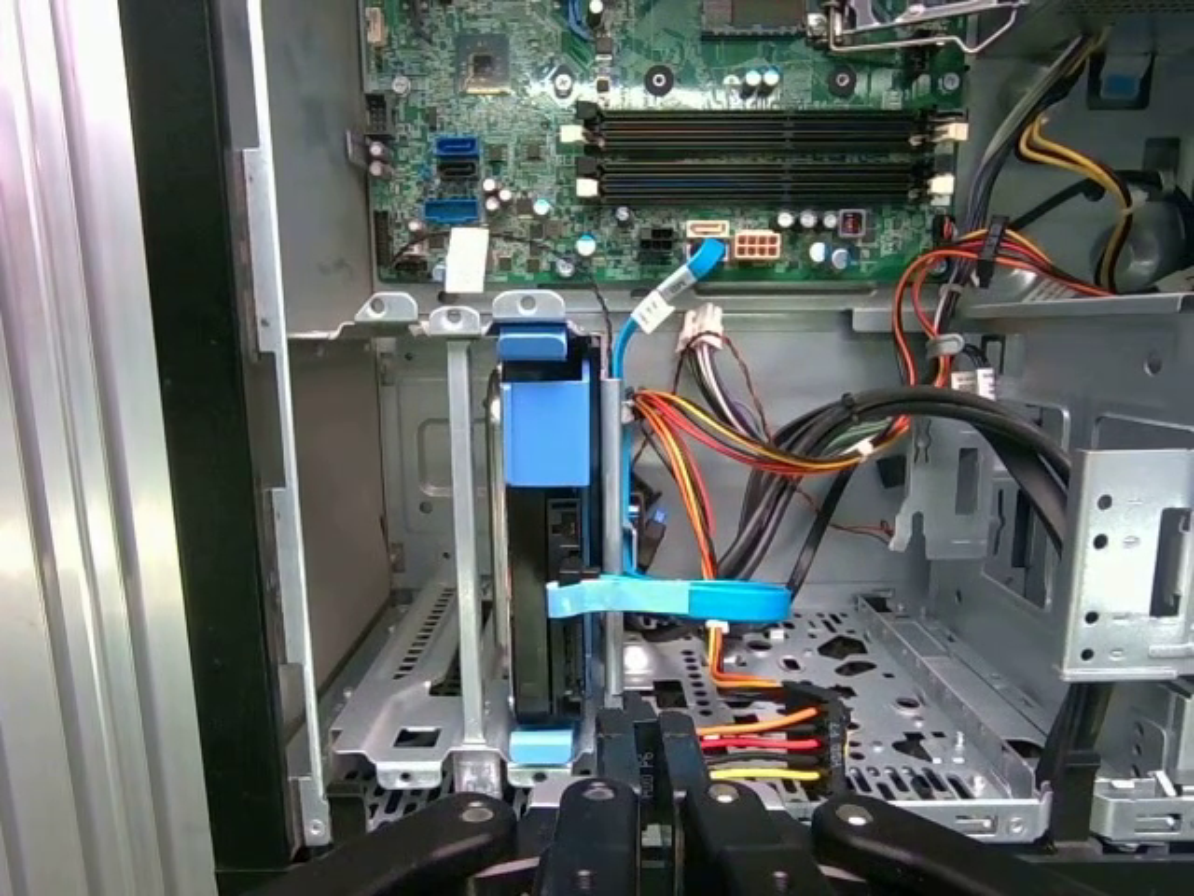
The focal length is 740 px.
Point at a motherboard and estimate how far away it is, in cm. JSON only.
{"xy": [616, 135], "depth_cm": 29.7}
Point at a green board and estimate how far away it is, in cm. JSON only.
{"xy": [420, 47], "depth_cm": 29.7}
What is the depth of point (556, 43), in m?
0.299
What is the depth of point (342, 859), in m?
0.094
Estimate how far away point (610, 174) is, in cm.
30.0
